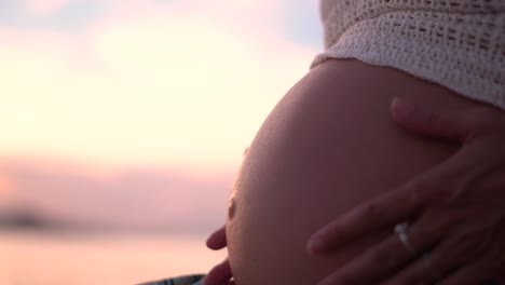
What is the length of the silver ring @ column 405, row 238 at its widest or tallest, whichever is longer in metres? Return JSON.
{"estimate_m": 0.019}

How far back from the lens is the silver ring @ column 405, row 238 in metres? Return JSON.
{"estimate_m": 0.559}

